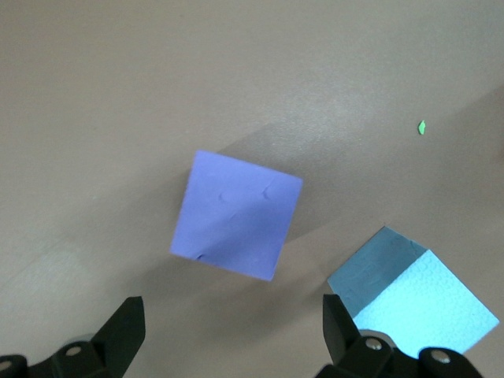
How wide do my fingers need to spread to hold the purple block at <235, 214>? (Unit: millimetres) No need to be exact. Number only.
60
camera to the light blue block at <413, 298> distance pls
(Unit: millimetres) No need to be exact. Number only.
160
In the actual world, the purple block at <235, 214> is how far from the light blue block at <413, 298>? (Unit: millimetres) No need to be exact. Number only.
104
